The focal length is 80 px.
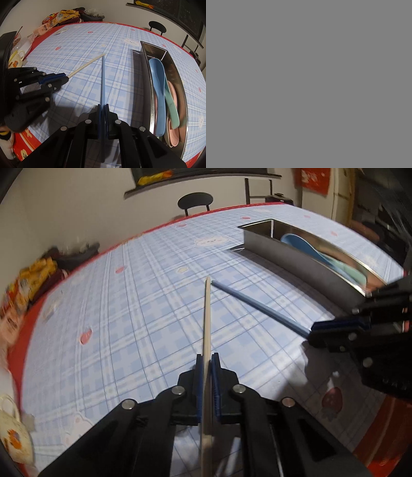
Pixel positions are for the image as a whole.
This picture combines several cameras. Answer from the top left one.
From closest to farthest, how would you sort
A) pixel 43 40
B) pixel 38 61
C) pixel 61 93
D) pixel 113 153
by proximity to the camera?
pixel 113 153
pixel 61 93
pixel 38 61
pixel 43 40

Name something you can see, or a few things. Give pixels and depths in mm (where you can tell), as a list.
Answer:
- mug (16,59)
- cream chopstick (83,66): 179 mm
- long steel tray (145,72): 142 mm
- blue chopstick (103,80): 158 mm

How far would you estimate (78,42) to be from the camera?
249 mm

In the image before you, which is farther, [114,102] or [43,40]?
[43,40]

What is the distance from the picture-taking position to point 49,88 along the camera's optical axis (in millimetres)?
109

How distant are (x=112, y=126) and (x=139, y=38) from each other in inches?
13.49

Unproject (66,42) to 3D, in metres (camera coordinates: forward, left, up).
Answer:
(0.261, 0.144, 0.175)

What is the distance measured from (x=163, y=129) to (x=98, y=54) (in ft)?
0.73

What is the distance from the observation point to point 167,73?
0.16 metres

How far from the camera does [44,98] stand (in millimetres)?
92

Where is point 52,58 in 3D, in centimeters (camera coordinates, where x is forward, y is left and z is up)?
(21.2, 16.4, 9.0)

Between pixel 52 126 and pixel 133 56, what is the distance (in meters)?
0.26

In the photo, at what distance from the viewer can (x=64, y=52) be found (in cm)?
22.3

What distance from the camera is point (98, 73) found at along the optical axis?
0.555 ft

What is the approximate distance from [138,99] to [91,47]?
0.650ft

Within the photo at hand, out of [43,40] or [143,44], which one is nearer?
[143,44]

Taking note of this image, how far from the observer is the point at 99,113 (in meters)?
0.09

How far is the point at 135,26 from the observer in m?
0.84
